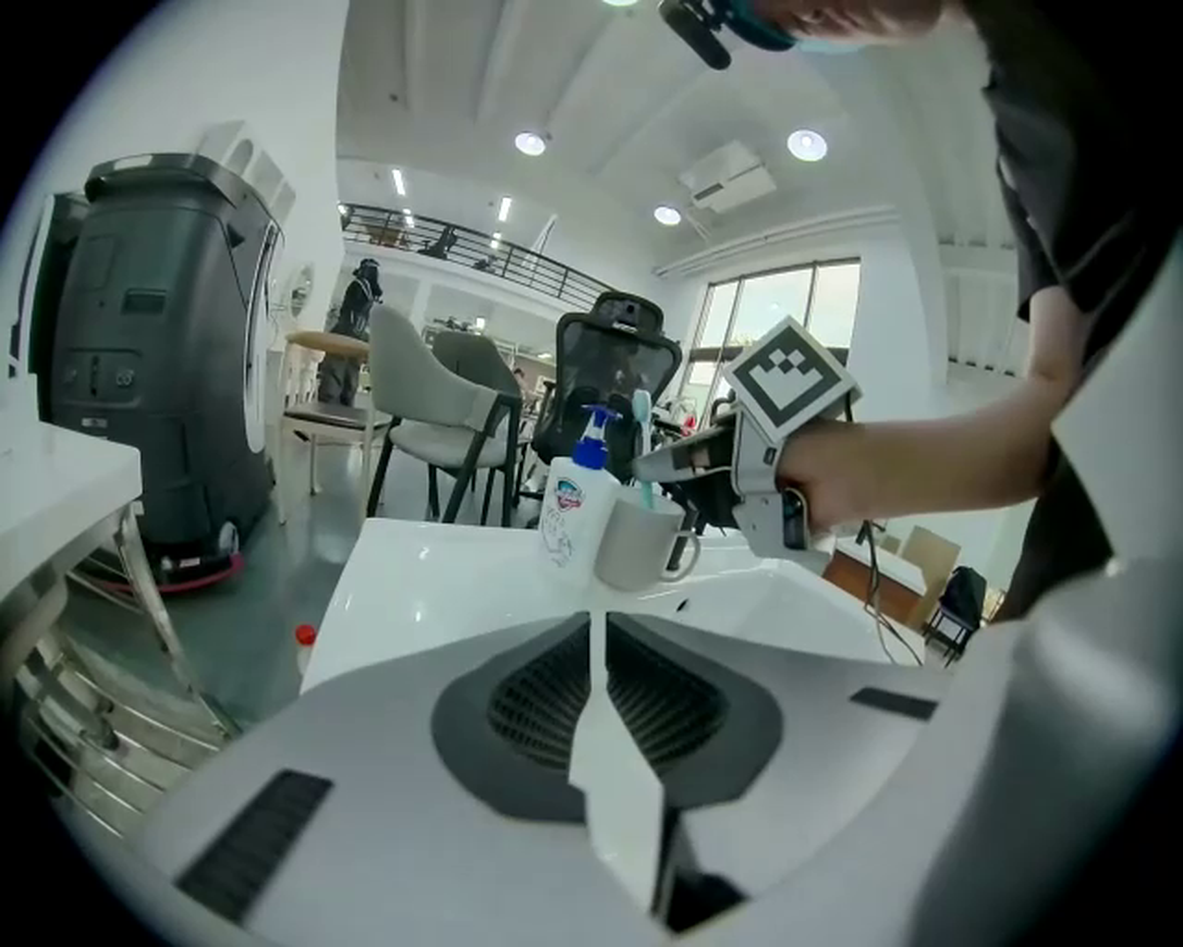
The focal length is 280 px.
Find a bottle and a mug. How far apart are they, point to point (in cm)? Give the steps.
Bottle: at (581, 489), depth ≈ 24.2 cm
Mug: at (638, 541), depth ≈ 26.3 cm
Offset across the image ≈ 7.5 cm
Depth offset = 26.3 - 24.2 = 2.1 cm
Distance = √(offset across the image² + depth offset²) = √(7.5² + 2.1²) = 7.8 cm
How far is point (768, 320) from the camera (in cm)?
411.1
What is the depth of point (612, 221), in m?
4.791
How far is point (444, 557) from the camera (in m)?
0.239
